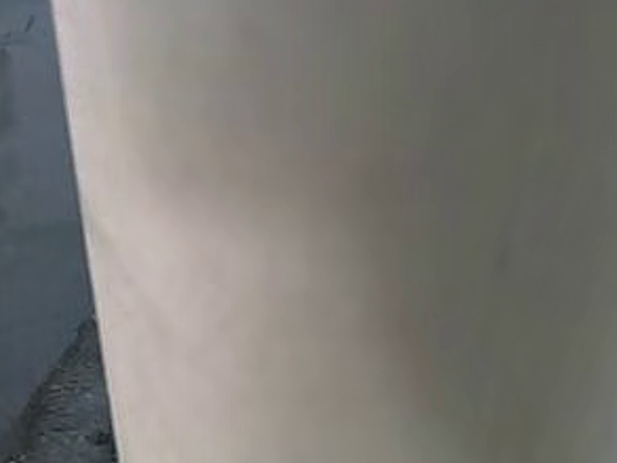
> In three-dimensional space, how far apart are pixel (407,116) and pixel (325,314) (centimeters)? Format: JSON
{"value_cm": 1.3}
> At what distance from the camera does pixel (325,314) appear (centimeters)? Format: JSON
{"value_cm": 5.3}
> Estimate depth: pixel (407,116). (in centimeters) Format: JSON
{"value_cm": 4.8}
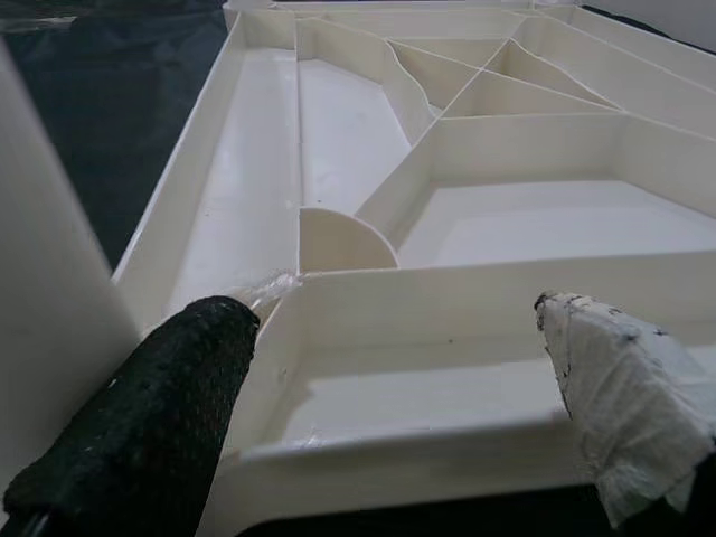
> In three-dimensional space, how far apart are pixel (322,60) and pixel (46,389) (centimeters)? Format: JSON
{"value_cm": 37.2}
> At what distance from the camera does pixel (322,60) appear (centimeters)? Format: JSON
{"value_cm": 38.2}
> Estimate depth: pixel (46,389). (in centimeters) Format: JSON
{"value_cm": 6.4}
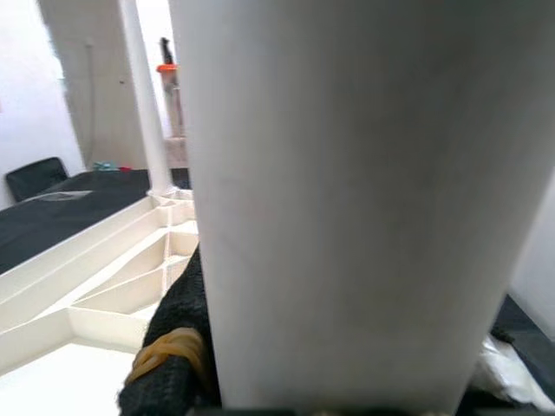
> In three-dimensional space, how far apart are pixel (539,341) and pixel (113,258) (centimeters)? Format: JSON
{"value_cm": 46.3}
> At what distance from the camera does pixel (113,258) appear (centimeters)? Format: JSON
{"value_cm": 44.9}
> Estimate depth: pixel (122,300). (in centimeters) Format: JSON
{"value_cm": 34.6}
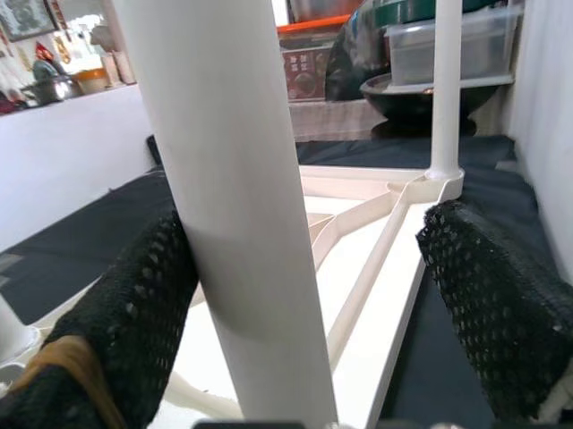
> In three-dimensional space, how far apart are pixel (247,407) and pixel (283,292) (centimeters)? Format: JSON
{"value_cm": 3.9}
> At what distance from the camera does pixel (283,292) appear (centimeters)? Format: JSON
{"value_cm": 8.8}
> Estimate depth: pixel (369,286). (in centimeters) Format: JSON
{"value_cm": 34.4}
